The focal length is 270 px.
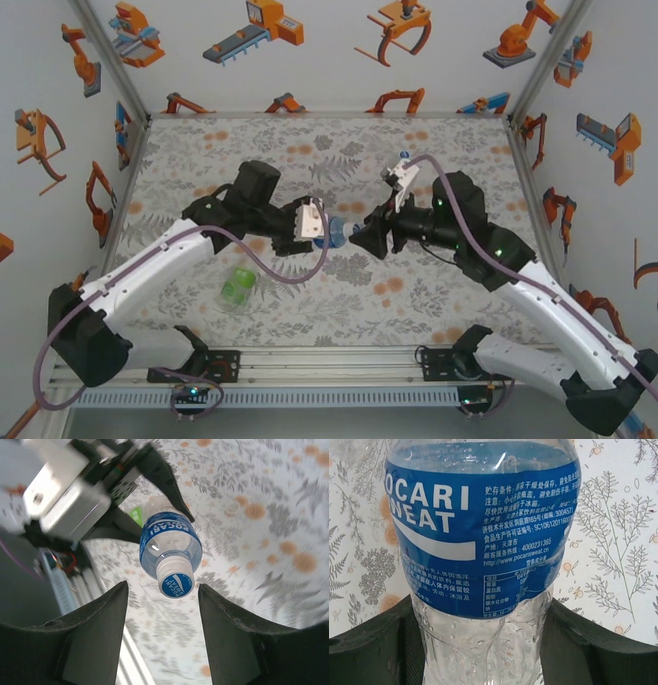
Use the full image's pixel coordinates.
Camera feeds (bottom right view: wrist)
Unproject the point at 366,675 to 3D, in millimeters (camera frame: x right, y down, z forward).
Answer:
(-33, 30, 67)

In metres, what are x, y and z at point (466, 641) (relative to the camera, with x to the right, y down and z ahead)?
(-0.009, 0.028, 0.093)

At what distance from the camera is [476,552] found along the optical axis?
0.231 ft

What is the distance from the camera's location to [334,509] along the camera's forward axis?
400 millimetres

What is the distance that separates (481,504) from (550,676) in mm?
82

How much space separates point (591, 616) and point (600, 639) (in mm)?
245

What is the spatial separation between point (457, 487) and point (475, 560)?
0.020 meters

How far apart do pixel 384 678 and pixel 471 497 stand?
0.198 ft

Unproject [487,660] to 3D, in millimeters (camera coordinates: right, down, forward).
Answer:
(-2, 38, 103)

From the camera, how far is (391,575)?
37.3cm

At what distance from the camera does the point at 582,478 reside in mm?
311

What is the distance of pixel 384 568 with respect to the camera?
1.232ft

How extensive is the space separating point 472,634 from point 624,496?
0.276 metres

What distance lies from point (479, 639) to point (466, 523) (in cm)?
4.6

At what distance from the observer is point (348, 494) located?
39.3cm

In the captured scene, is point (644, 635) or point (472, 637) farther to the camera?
point (644, 635)

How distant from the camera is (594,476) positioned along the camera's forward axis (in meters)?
0.308

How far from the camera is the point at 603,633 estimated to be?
87mm

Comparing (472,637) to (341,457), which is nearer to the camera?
(472,637)

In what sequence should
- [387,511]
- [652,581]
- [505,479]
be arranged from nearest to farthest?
[505,479] → [652,581] → [387,511]

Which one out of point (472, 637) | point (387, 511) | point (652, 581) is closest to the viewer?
point (472, 637)

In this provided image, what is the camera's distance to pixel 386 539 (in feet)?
1.233

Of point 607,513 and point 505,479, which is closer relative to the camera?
point 505,479
